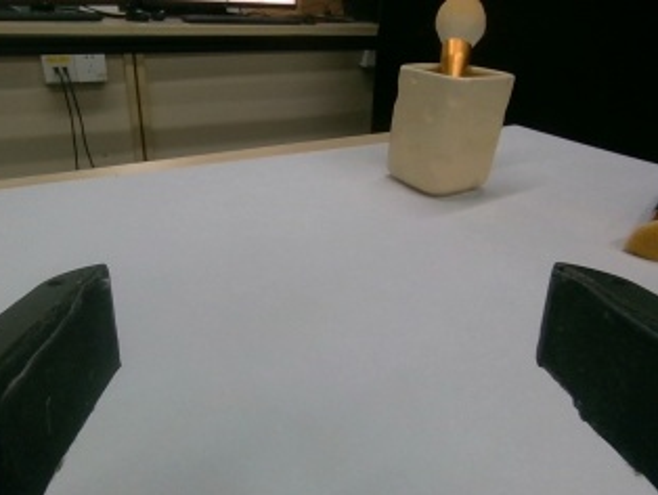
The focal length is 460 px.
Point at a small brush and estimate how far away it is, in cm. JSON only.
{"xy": [654, 238], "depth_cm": 33.6}
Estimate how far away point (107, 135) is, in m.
1.48
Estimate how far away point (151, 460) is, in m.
0.18
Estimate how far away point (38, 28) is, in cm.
111.8
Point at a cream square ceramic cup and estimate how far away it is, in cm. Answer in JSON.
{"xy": [449, 112], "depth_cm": 38.9}
